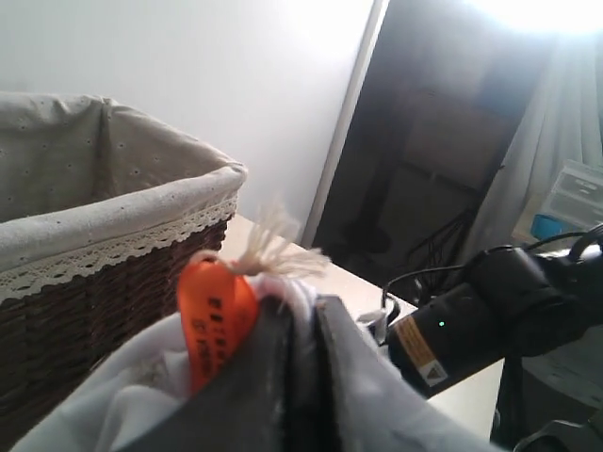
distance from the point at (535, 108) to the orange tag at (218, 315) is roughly 8.7 ft
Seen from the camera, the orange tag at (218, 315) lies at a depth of 0.3 ft.
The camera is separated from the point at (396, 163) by 9.0 ft.
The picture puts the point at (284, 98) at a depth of 4.0 ft.
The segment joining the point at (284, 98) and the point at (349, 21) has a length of 1.2 ft.
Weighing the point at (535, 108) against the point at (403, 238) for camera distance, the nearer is the point at (535, 108).
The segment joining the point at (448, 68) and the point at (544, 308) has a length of 7.9 ft.
